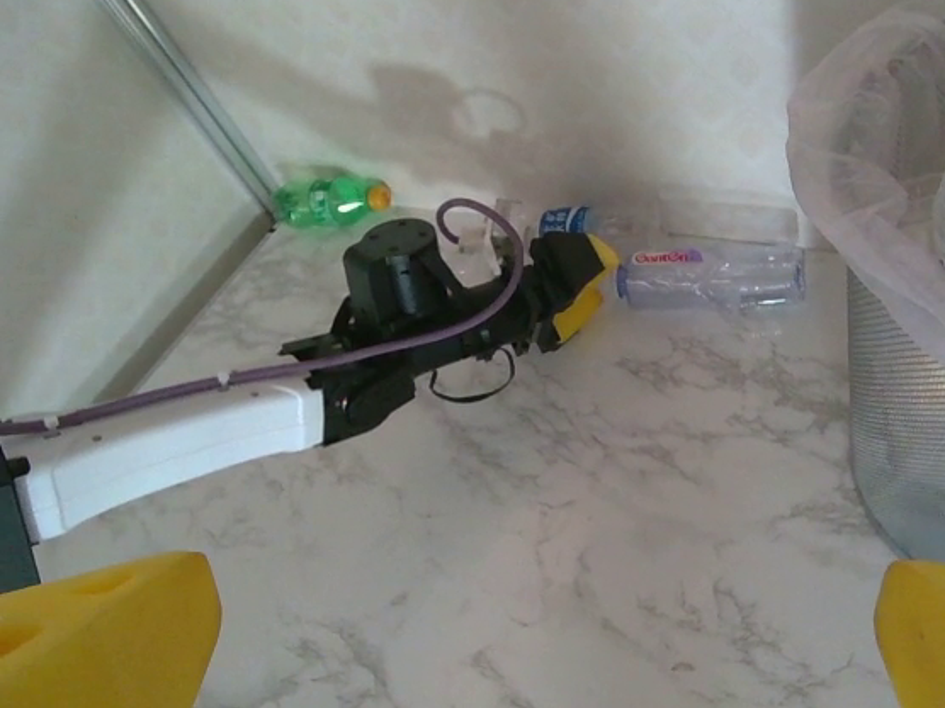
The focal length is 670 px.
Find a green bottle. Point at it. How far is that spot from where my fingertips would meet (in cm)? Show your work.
Where the fingertips would meet: at (547, 591), depth ≈ 9.3 cm
Green bottle: at (308, 201), depth ≈ 85.5 cm
Ahead = object depth − fingertip depth = 85.5 − 9.3 = 76.2 cm
Right of the fingertips ≈ -30.1 cm
Down from the fingertips ≈ -20.5 cm
Straight-line distance = √(ahead² + right² + down²) = √(76.2² + (-30.1)² + (-20.5)²) = 84.5 cm
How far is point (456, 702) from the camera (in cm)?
46.9
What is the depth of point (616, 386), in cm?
59.8
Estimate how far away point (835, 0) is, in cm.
44.3
